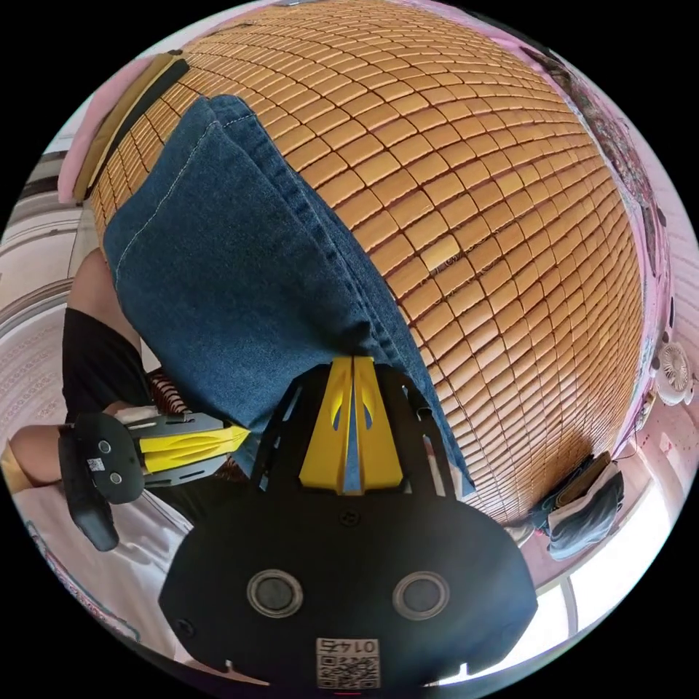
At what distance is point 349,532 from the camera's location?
39 millimetres

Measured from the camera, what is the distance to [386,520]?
0.042 meters

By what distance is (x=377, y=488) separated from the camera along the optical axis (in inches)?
2.22

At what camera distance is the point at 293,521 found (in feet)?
0.136
